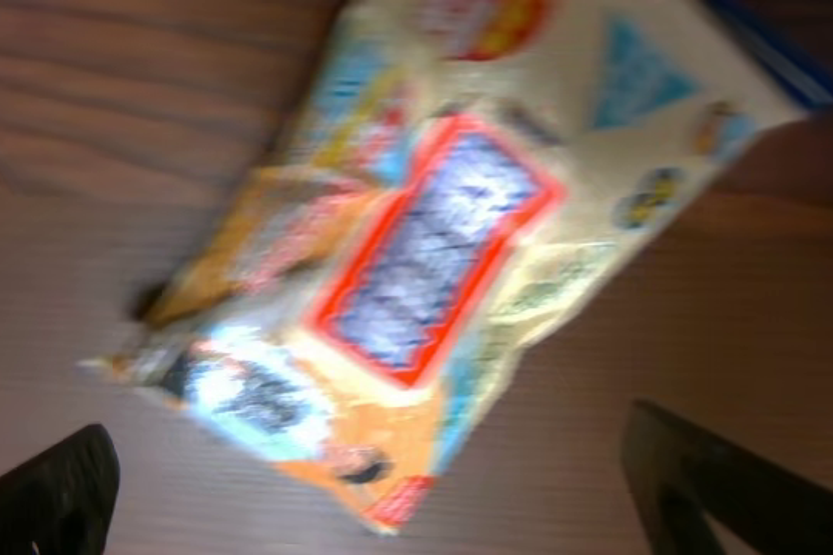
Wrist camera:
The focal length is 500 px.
What is the projected distance from the fingertips to the snack bag at (367, 298) along the approach direction? Report lengths in m.
Measured along the approach axis, the fingertips are short of the snack bag at (367, 298) by 0.062 meters.
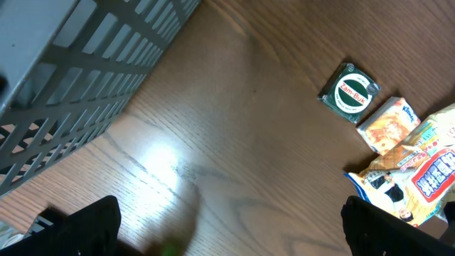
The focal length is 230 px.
What is the projected distance from the fingertips to the dark green box at (348, 93) along the approach direction? Report lengths in m.
Measured along the approach axis, the fingertips are short of the dark green box at (348, 93) by 0.246 meters.
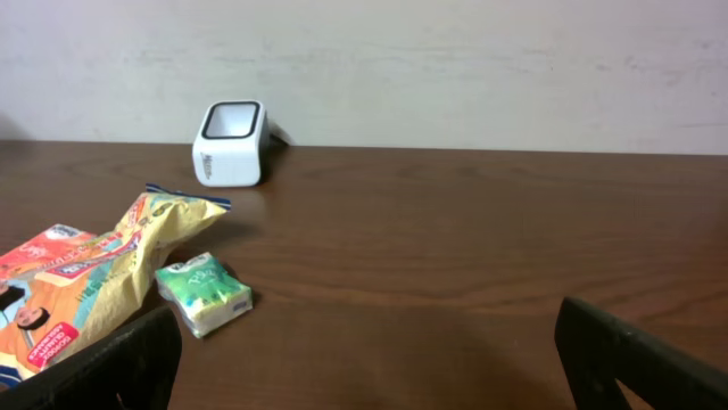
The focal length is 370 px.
What is the projected distance from the fingertips to the pale green pack at (211, 296) along the approach direction? Report lengths in m.
Measured along the approach axis, the fingertips are short of the pale green pack at (211, 296) by 0.161 meters.
